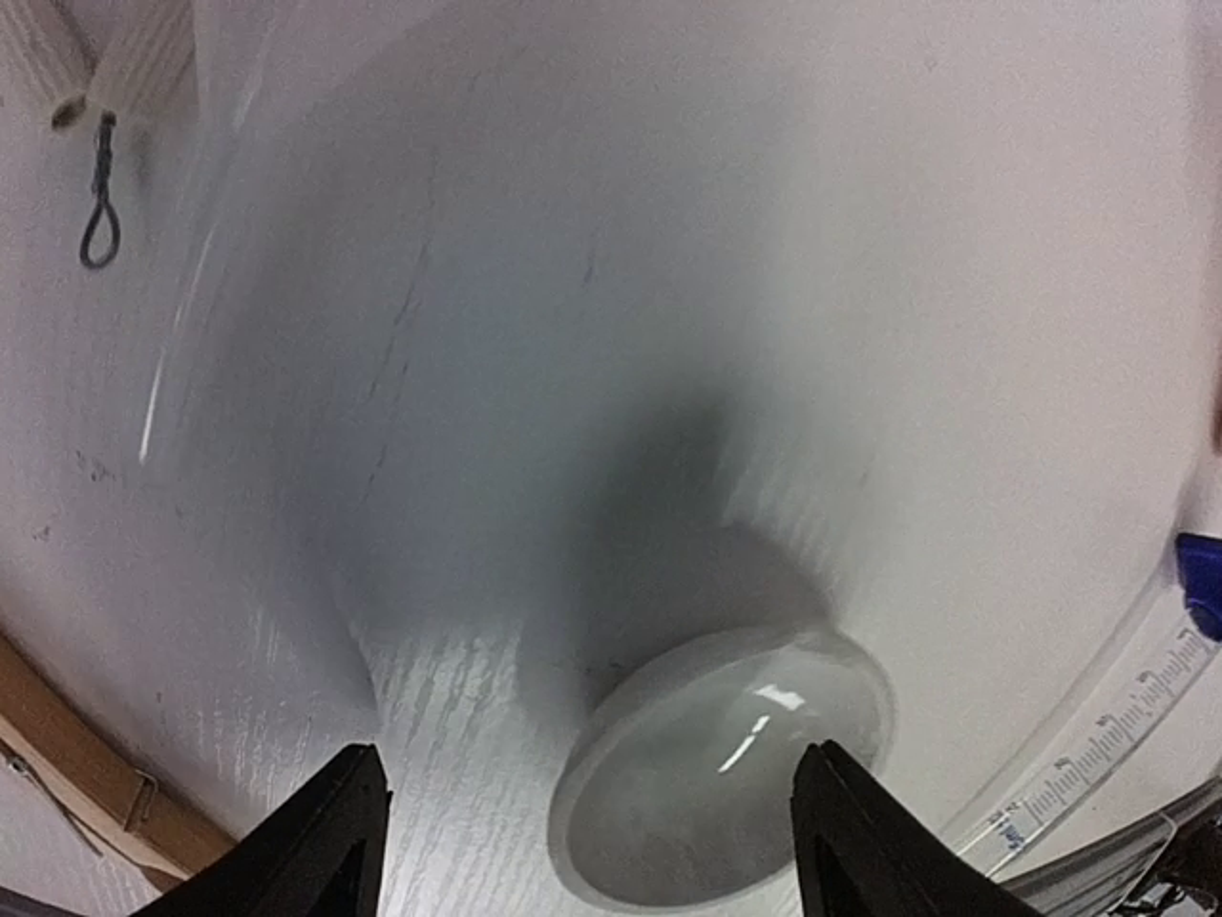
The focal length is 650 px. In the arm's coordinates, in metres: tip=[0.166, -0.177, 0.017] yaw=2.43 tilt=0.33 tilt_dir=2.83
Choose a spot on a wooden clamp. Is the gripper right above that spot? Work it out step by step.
Wooden clamp: pixel (77, 765)
Going straight down, the gripper lands at: (562, 717)
Error right in the image ≈ -0.092 m
Error up in the image ≈ 0.000 m
Image right, in the arm's axes = (cos(yaw), sin(yaw)) = (cos(2.43), sin(2.43)) = (-0.757, 0.653)
Image up, in the arm's axes = (-sin(yaw), cos(yaw)) = (-0.653, -0.757)
Move = error right × image right + error up × image up = -0.092 × (-0.757, 0.653) + 0.000 × (-0.653, -0.757) = (0.070, -0.060) m
Goal = tip + move = (0.166, -0.177) + (0.070, -0.060) = (0.236, -0.237) m
Length of the move = √(0.070² + (-0.060)²) = 0.092 m
Lined up (within 0.02 m)? 0.092 ≥ 0.02, so no
